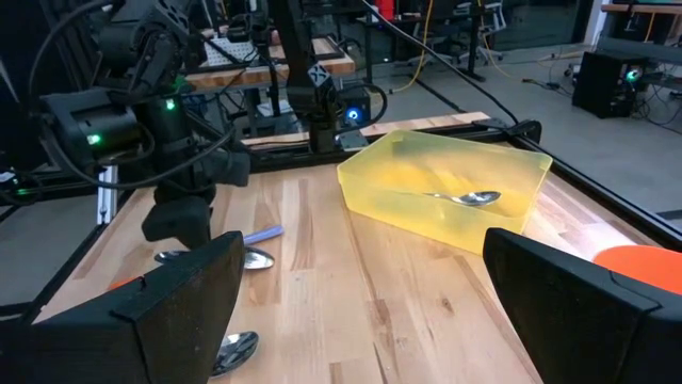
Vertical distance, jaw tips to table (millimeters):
219
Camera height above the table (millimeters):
292
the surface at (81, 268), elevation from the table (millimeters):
0
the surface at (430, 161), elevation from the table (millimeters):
17
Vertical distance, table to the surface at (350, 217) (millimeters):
0
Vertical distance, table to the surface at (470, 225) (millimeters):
40
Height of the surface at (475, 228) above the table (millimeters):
39
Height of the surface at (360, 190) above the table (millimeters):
42
